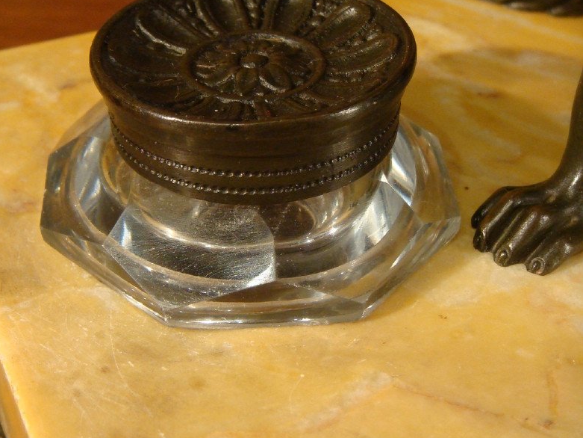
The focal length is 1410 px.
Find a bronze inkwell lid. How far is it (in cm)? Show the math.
Position in the image: (254, 85)
Opposite edges: (98, 88), (410, 77)
Span in the image = sqrt((410 - 98)**2 + (88 - 77)**2) = 312 px
True span ~ 5.1 cm
Distance = focal length * true span / span in the image = 1410 * 5.1 / 312 = 23.0 cm
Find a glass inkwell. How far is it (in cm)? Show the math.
Position in the image: (248, 158)
Opposite edges: (48, 176), (435, 140)
Span in the image = sqrt((435 - 48)**2 + (176 - 140)**2) = 389 px
True span ~ 6.5 cm
Distance = focal length * true span / span in the image = 1410 * 6.5 / 389 = 23.6 cm
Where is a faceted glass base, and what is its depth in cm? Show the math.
Position in the image: (248, 241)
Opposite edges: (41, 227), (446, 241)
Span in the image = sqrt((446 - 41)**2 + (241 - 227)**2) = 405 px
True span ~ 6.8 cm
Distance = focal length * true span / span in the image = 1410 * 6.8 / 405 = 23.7 cm
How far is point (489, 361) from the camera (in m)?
0.221
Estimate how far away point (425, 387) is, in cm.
21.7
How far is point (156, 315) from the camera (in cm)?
22.8
